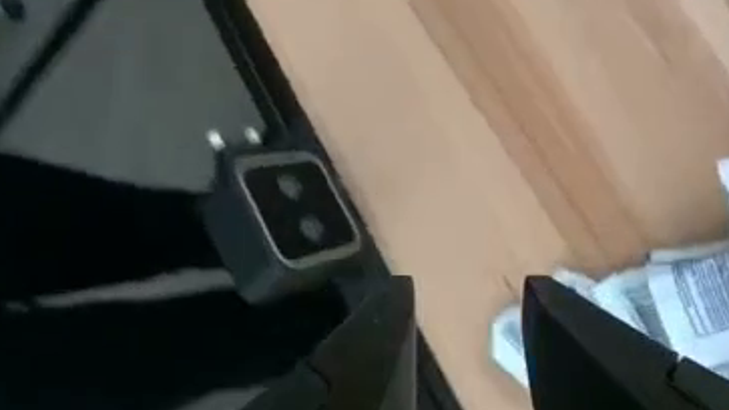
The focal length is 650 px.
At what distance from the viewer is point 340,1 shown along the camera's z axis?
26.6 cm

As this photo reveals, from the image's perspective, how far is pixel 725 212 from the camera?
0.189m

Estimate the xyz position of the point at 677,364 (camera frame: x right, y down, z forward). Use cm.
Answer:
(3.6, 1.8, 7.2)

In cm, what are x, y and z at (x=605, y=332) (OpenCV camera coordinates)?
(3.1, 1.6, 8.2)

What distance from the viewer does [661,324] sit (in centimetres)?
19.2

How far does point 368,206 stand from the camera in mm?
265

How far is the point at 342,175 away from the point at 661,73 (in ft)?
0.424

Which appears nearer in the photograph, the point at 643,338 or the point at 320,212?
the point at 643,338

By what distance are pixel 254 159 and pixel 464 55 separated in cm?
8.6

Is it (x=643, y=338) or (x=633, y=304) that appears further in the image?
(x=633, y=304)

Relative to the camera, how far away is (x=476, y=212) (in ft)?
0.780

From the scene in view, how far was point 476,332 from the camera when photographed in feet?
0.795

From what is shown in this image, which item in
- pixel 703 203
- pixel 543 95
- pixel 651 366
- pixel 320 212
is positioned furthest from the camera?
pixel 320 212

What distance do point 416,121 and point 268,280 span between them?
0.081 m

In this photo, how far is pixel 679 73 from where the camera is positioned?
0.194 metres

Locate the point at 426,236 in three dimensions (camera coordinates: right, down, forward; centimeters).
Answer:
(2.4, 1.2, 25.1)

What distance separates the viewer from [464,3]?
0.768 ft

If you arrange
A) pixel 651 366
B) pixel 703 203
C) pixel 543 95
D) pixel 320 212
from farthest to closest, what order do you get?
pixel 320 212, pixel 543 95, pixel 703 203, pixel 651 366

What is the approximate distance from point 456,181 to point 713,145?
0.089 m

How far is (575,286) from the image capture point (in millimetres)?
214

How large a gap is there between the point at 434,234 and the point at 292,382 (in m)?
0.181

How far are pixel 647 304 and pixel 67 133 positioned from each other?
1.548 meters

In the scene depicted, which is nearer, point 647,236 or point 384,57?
point 647,236
